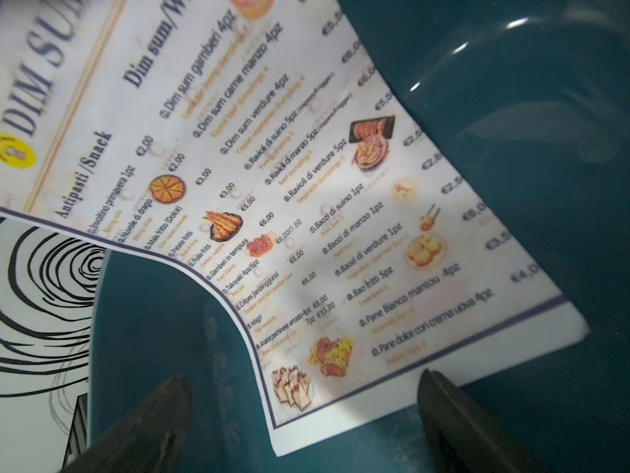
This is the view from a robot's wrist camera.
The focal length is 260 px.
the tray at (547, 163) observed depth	8.3 centimeters
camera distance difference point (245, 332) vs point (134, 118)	5.6 centimeters
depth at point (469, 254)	9.3 centimeters
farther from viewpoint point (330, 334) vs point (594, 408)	point (330, 334)
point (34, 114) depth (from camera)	8.6 centimeters
